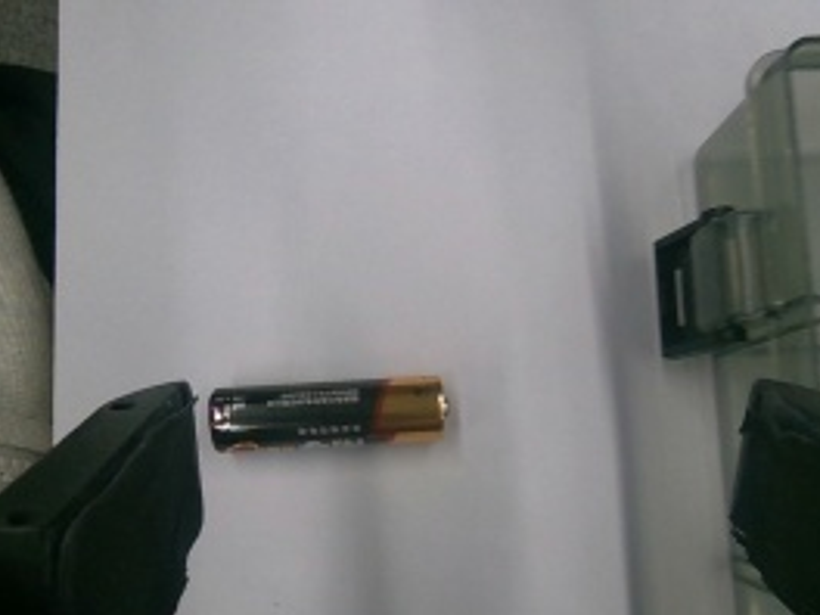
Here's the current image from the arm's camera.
- What is the depth value of the battery at pixel <327, 414>? In cm, please.
- 14.1 cm.
- What does the battery at pixel <327, 414> measure across? In cm, please.
- 1.2 cm.
- Quick question, how long is the battery at pixel <327, 414>? In cm, please.
- 5.0 cm.
